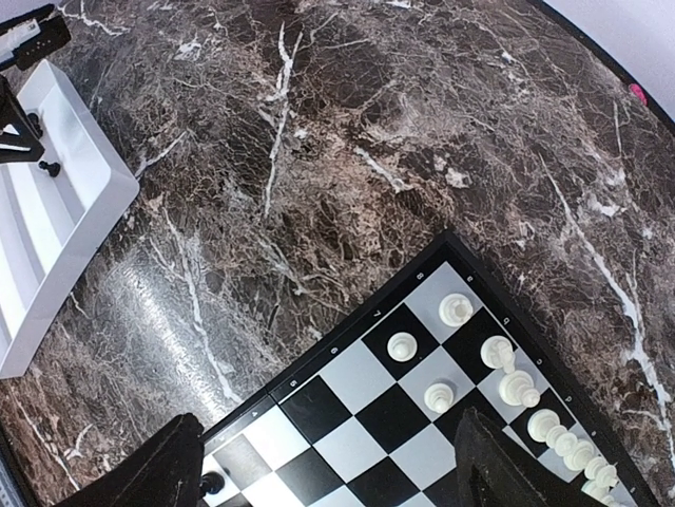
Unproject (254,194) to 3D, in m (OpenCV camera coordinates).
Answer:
(-0.050, -0.041, 0.242)

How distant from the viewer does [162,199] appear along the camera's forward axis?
0.260 m

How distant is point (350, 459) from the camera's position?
187 mm

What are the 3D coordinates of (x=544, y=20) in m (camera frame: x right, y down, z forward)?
(0.175, -0.188, 0.213)

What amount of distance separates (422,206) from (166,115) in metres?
0.223

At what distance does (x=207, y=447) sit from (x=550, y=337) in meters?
0.229

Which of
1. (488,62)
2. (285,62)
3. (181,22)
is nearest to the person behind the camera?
(488,62)

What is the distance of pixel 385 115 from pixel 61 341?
33.9 cm

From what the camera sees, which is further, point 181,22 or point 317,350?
point 181,22

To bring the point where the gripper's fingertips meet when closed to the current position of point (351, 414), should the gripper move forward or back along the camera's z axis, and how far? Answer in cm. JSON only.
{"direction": "forward", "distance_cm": 9.8}

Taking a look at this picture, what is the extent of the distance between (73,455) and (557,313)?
1.381ft

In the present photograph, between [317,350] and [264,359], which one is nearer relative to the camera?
[317,350]

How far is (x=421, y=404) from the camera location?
184mm

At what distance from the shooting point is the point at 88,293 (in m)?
0.267

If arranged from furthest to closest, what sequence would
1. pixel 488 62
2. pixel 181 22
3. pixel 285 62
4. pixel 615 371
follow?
pixel 181 22 → pixel 285 62 → pixel 488 62 → pixel 615 371

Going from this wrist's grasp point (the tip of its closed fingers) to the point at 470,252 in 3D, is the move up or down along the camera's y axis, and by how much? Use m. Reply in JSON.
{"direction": "up", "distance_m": 0.053}

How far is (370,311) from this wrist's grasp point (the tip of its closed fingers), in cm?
10.9

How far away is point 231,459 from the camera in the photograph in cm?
20.3

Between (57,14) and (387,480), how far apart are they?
2.390ft

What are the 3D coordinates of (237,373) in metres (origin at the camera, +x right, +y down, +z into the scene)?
(-0.060, 0.079, 0.227)

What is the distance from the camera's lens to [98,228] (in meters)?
0.254

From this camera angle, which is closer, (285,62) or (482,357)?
(482,357)

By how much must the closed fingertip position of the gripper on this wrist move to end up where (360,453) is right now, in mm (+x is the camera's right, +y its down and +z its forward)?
(18, 63, 93)

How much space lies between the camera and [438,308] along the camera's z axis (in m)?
0.190

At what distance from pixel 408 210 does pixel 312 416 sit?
13.6 cm

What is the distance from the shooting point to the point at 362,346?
0.196 metres

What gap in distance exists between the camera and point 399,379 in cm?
18.9
